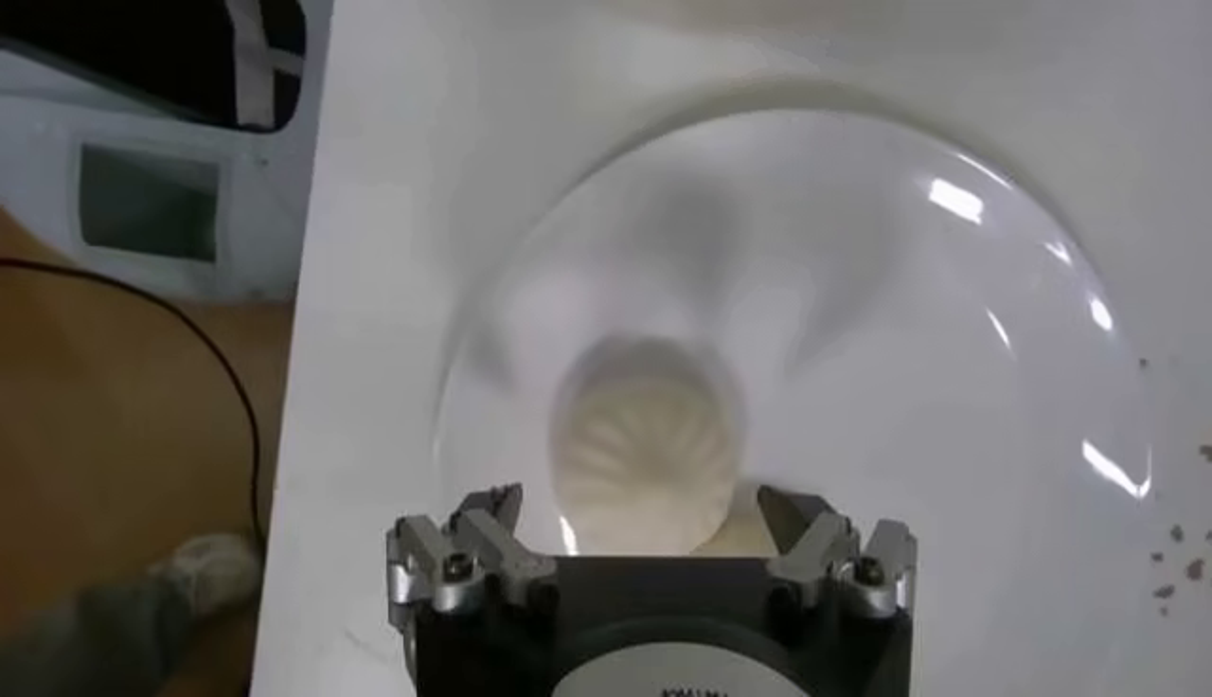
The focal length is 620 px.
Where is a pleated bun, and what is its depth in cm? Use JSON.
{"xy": [648, 446], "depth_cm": 23.6}
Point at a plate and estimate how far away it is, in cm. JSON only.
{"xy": [987, 339], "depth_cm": 28.5}
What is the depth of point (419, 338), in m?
0.280
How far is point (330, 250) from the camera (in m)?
0.278
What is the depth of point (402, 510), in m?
0.282
